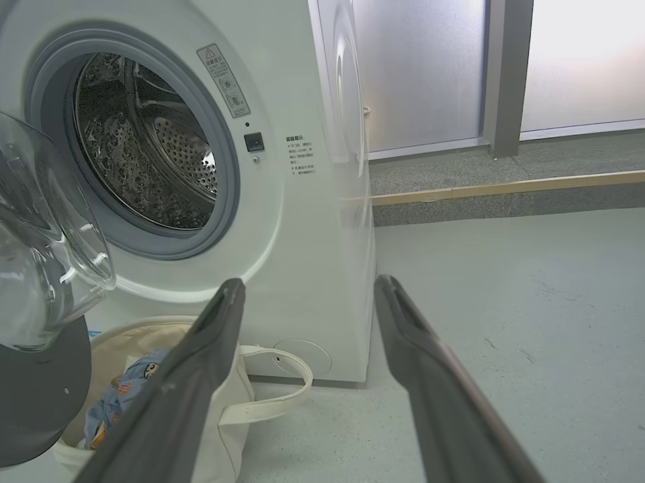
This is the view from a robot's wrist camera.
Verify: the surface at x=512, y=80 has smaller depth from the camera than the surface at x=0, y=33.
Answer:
no
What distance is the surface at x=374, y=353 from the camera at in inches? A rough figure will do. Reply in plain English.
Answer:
Depth: 27 in.
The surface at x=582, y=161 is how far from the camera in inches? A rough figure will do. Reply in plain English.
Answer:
42 in, roughly.
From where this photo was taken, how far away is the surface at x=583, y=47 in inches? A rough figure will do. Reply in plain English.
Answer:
43 in, roughly.
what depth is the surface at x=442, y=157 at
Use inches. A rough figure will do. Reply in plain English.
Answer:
Maybe 50 in.
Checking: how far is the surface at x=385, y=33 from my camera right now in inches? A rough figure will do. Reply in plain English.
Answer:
It's roughly 46 in from the lens.
